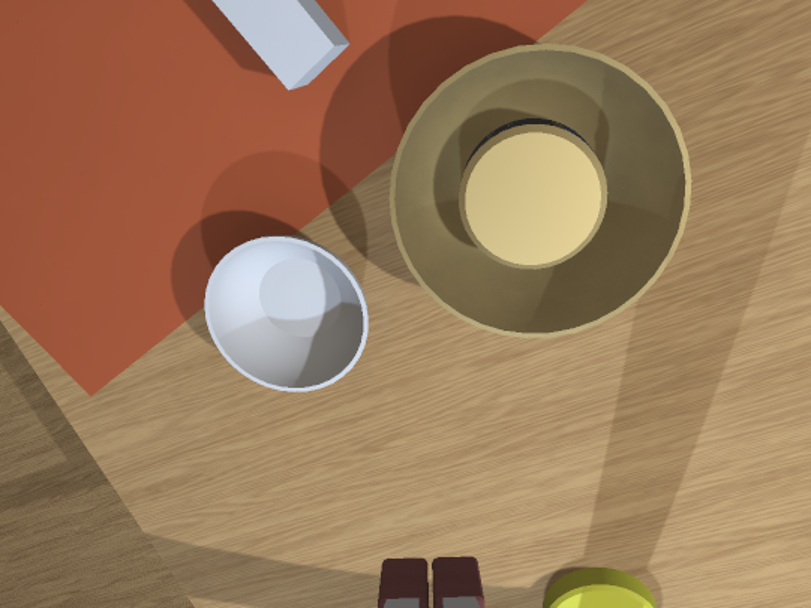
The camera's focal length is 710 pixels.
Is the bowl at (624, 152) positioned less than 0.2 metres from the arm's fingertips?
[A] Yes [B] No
B
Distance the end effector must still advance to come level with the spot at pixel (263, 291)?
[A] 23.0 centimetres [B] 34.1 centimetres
B
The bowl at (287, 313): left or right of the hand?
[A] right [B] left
B
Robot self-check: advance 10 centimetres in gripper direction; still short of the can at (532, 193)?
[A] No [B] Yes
B
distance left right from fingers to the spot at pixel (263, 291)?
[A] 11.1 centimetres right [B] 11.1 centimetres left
B
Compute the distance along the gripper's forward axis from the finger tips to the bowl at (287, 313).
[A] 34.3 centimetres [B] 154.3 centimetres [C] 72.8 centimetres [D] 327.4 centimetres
A
